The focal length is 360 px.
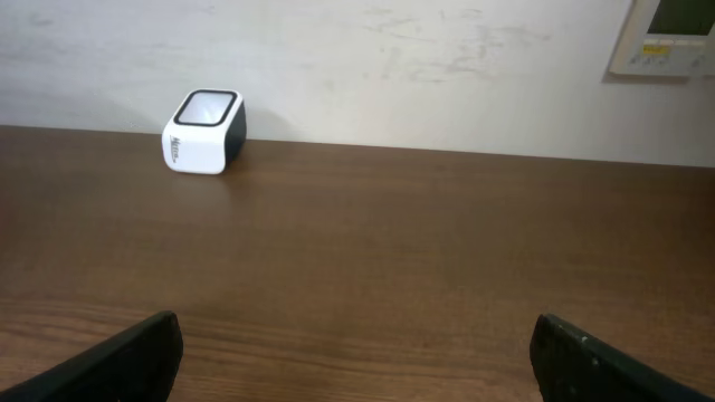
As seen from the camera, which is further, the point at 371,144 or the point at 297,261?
the point at 371,144

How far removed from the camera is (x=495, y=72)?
0.547 m

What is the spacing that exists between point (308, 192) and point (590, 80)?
45.4cm

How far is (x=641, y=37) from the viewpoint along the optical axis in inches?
19.84

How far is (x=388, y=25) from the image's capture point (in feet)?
1.722

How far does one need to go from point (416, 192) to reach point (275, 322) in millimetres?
267

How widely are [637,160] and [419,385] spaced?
584mm

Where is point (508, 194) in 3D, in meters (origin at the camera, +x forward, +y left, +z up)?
(0.494, -0.211, 0.006)

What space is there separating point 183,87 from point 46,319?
41.8cm

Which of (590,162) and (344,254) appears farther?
(590,162)

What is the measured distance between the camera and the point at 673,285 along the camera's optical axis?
1.157 ft

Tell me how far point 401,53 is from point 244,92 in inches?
10.22

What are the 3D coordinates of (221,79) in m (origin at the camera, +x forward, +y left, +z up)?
(0.584, 0.214, 0.194)

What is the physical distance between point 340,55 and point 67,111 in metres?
0.496

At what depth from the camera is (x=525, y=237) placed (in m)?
0.411

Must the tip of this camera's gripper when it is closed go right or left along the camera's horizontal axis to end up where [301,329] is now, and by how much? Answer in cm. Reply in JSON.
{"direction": "left", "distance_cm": 4.3}

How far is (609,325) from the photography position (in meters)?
0.306

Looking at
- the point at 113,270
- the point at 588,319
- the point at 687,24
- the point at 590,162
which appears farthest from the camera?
the point at 590,162

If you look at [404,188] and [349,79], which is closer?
[404,188]

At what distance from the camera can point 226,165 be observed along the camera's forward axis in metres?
0.514

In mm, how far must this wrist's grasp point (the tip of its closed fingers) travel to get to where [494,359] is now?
226

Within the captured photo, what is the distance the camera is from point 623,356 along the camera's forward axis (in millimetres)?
69

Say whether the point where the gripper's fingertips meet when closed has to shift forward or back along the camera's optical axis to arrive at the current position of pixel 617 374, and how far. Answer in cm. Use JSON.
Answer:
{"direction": "back", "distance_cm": 3.0}

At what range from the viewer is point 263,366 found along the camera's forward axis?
0.860 ft

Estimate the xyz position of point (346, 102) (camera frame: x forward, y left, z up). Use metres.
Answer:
(0.587, 0.012, 0.158)

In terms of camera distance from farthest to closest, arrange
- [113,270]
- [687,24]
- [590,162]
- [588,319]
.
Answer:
[590,162] > [687,24] > [113,270] > [588,319]

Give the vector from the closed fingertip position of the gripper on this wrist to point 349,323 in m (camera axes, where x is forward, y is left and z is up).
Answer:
(0.204, 0.004, -0.067)
